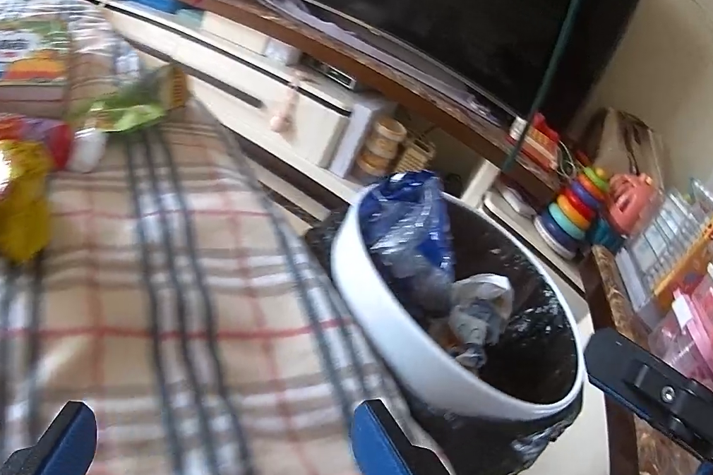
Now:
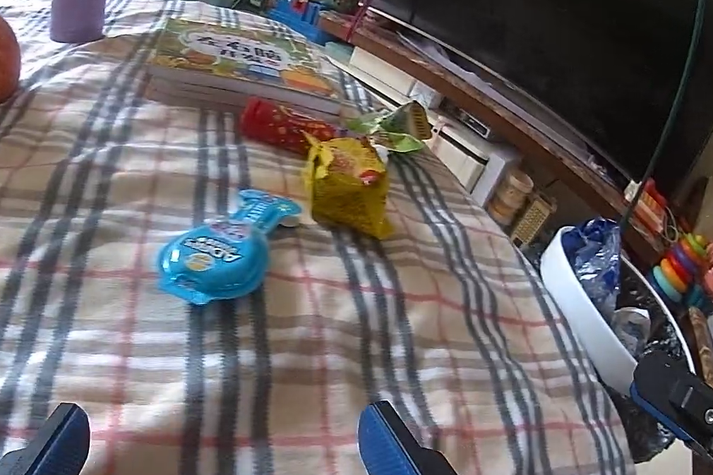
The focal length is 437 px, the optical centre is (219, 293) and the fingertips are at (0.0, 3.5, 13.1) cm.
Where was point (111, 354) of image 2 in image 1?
out of view
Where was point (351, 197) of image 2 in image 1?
out of view
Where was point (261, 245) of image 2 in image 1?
out of view
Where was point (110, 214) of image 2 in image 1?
out of view
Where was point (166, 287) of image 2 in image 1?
out of view
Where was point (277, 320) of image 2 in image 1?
out of view
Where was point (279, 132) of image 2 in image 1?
out of view
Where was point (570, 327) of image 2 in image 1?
[351, 329]
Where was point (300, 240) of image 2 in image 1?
out of view
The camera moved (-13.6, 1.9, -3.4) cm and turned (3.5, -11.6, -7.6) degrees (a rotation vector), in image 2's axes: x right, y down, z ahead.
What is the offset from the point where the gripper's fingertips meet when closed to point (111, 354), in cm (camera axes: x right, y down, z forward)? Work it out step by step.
Same point in image 1: out of view, so can't triangulate
Estimated depth ≈ 15.8 cm
Right of the camera = (x − centre x) × depth / focal length = (111 − 219) × 15.8 / 437 = -3.9 cm
Down from the camera = (y − centre y) × depth / focal length = (354 − 293) × 15.8 / 437 = 2.2 cm
From the fingertips = (right, down, depth) − fingertips = (-3.9, 2.2, 15.8) − (0.0, 3.5, 13.1) = (-3.9, -1.3, 2.7) cm
Between the fingers? no
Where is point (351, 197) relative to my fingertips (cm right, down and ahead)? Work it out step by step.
Same point in image 1: out of view, so can't triangulate
Estimated depth ≈ 23.1 cm
Right of the camera ≈ 7.3 cm
Down from the camera ≈ -5.3 cm
From the fingertips = (right, down, depth) − fingertips = (7.3, -5.3, 23.1) − (0.0, 3.5, 13.1) = (7.3, -8.8, 10.0) cm
Between the fingers? no
